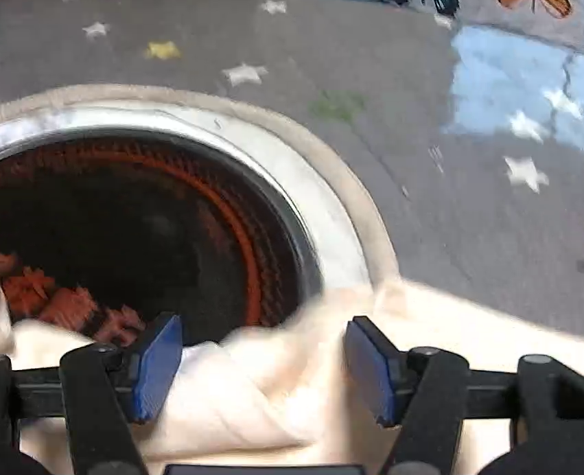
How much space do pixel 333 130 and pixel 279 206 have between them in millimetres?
65

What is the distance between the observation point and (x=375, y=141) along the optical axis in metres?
0.272

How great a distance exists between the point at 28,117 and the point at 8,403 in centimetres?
28.2

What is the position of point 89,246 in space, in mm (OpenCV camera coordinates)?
(-94, 5, 226)

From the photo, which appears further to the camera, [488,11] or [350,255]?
[488,11]

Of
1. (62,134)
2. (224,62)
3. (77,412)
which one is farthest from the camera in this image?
(224,62)

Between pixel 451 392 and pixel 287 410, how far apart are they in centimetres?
8.0

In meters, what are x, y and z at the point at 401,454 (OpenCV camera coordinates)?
(0.015, 0.030, 0.064)

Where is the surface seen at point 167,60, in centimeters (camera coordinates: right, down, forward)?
(-8.7, -12.4, 33.8)

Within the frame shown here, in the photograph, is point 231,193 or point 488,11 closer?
point 231,193

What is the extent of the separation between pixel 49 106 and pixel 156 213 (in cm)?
13.8

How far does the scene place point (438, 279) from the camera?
20.9 centimetres

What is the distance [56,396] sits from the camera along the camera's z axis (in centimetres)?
8.8

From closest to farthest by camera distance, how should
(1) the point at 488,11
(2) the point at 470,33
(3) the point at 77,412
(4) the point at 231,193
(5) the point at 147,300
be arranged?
1. (3) the point at 77,412
2. (5) the point at 147,300
3. (4) the point at 231,193
4. (2) the point at 470,33
5. (1) the point at 488,11

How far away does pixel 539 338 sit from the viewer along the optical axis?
0.566 ft

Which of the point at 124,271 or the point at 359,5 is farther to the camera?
the point at 359,5

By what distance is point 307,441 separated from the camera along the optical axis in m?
0.146

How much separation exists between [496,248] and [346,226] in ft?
0.230

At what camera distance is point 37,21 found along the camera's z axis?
0.405 metres

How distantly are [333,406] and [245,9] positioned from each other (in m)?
0.348

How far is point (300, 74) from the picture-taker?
0.321 metres

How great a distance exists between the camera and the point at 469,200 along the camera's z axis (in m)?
0.240

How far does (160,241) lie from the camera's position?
229 millimetres
